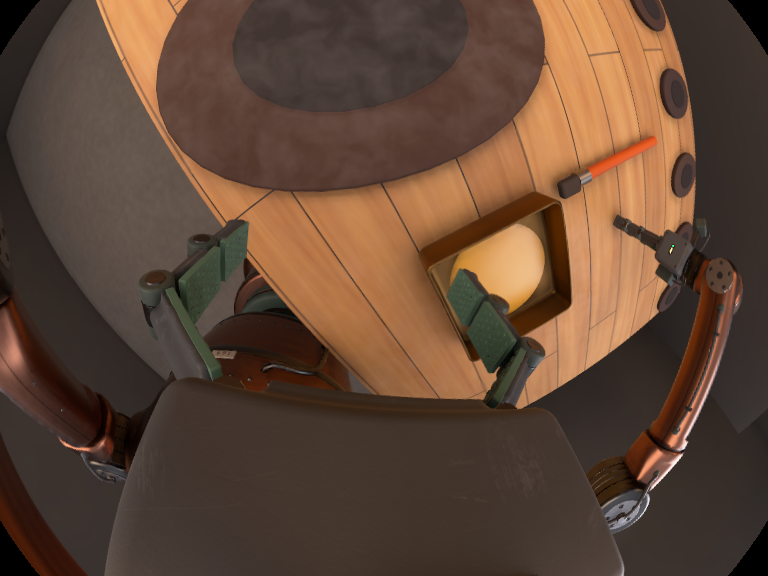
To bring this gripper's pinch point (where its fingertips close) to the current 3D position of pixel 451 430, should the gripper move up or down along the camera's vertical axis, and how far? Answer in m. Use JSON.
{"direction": "down", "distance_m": 0.044}

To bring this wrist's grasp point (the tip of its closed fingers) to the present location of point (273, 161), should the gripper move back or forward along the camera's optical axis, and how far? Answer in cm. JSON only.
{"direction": "forward", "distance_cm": 12.5}

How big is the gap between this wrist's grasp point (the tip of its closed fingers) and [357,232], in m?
0.222

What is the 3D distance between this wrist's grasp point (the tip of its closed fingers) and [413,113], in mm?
233

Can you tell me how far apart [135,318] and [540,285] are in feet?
6.956

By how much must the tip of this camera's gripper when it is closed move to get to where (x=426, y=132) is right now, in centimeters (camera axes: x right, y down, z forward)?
(7.2, -17.7, 12.8)

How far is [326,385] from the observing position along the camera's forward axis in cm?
42.0

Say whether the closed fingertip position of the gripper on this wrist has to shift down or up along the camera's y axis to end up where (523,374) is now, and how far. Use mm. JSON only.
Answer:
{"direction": "down", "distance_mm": 56}

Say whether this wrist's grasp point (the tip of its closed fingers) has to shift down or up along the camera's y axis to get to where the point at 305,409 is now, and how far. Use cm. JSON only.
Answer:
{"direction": "down", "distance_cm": 3.8}

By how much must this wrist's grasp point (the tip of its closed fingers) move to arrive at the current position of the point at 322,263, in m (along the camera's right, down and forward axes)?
(-0.074, -0.020, 0.231)

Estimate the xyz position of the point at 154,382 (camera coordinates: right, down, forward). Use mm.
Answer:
(-1757, 723, 1455)

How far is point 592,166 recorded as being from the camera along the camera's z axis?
0.335 metres

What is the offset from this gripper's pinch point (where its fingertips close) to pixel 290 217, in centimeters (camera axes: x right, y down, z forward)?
(-11.3, -8.2, 18.8)

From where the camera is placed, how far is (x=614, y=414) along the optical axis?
1.358 meters

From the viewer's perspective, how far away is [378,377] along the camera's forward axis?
54.7cm

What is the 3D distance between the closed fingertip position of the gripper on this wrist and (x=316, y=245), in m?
0.233

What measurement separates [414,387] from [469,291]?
1.555 feet

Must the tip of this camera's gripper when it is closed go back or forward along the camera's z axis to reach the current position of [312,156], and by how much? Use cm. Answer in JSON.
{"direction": "forward", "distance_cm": 12.9}

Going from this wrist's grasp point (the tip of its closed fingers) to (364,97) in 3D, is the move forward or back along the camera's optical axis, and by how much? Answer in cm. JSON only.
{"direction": "forward", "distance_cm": 9.6}
